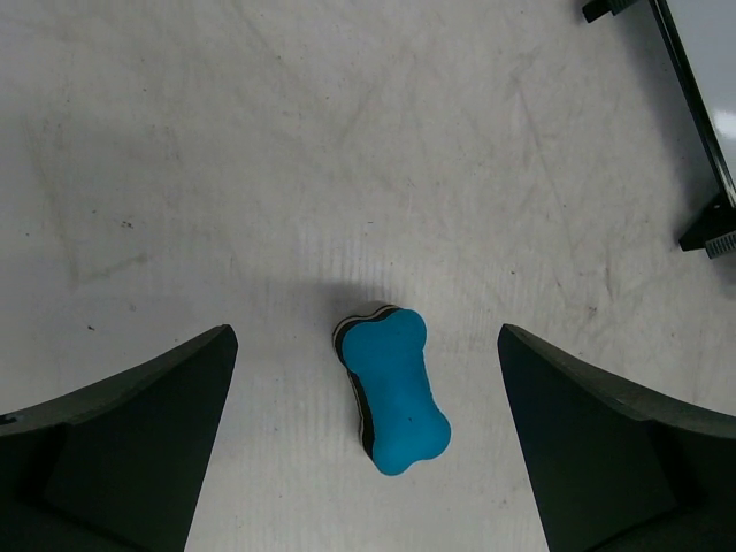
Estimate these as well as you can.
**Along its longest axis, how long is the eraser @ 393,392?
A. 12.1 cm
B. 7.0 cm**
B

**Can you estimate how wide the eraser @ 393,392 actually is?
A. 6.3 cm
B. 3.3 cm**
B

